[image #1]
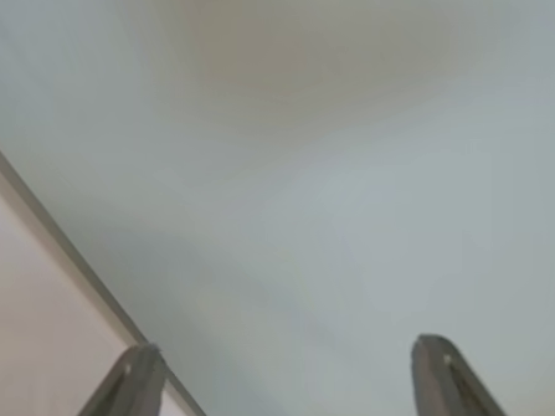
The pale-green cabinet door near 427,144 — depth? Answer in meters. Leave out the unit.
0.269
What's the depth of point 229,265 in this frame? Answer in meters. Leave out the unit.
0.296
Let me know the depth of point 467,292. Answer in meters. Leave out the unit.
0.327
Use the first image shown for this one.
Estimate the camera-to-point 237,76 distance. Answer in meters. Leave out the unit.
0.242
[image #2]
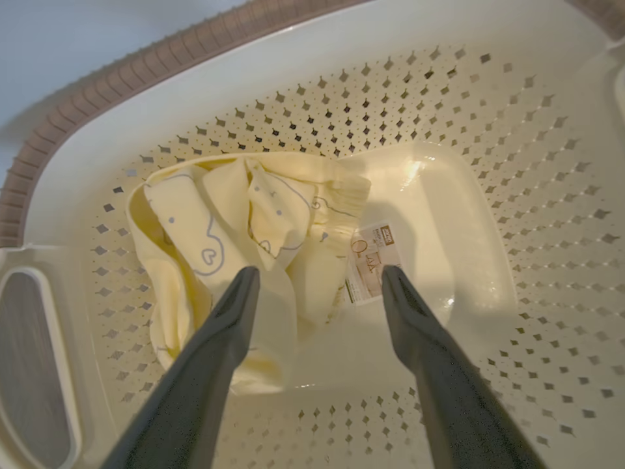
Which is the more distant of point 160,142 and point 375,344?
point 375,344
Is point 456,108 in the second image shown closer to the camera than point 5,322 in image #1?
Yes
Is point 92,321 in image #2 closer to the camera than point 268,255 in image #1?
Yes
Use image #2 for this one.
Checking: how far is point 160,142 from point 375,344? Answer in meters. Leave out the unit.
0.214
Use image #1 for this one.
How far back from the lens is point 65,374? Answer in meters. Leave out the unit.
0.328
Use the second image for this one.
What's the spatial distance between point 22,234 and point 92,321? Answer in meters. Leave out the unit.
0.069
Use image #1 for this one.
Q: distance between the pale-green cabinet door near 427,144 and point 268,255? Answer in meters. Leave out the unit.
0.090
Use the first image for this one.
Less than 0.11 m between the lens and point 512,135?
No
